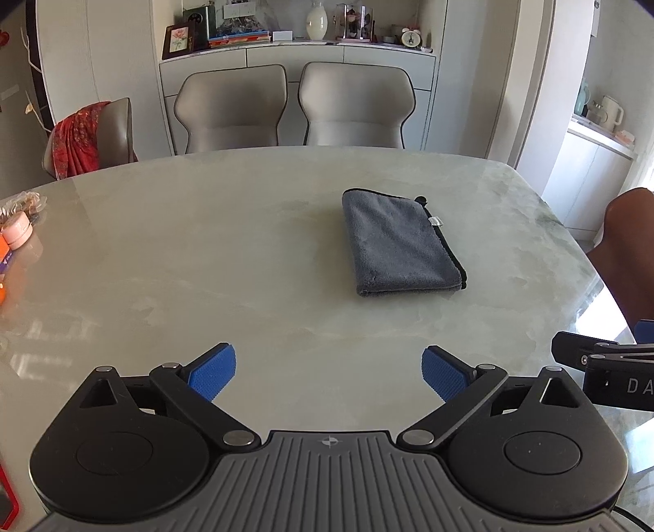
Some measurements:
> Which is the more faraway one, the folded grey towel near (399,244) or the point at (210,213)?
It would be the point at (210,213).
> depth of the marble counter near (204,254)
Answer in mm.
About 385 mm from the camera.
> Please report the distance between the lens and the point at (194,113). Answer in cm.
Somewhere near 101.6 cm.
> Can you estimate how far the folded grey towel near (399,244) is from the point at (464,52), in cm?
Looks like 130.2 cm.
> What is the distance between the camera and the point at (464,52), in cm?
It's 103.4 cm away.
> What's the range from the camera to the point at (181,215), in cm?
The depth is 45.3 cm.
